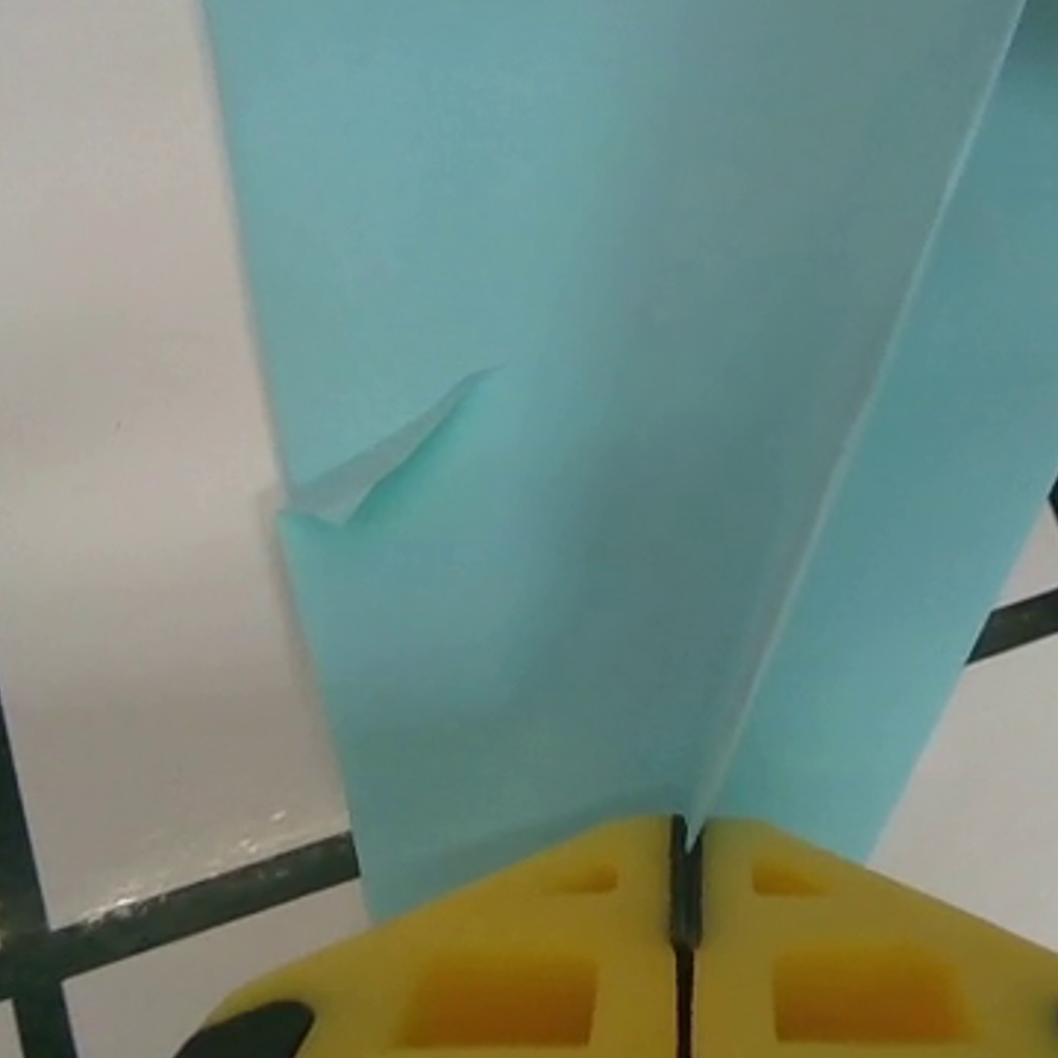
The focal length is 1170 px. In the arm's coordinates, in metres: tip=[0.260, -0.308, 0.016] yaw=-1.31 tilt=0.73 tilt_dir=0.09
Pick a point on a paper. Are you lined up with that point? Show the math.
Paper: at (618, 268)
Spot straight below the gripper: (672, 867)
Error right in the image ≈ -0.006 m
Error up in the image ≈ 0.055 m
Image right, in the arm's axes = (cos(yaw), sin(yaw)) = (cos(-1.31), sin(-1.31)) = (0.258, -0.966)
Image up, in the arm's axes = (-sin(yaw), cos(yaw)) = (0.966, 0.258)
Move = error right × image right + error up × image up = -0.006 × (0.258, -0.966) + 0.055 × (0.966, 0.258) = (0.052, 0.020) m
Goal = tip + move = (0.260, -0.308) + (0.052, 0.020) = (0.312, -0.288) m
Length of the move = √(0.052² + 0.020²) = 0.056 m
Lined up (within 0.02 m)? 0.056 ≥ 0.02, so no
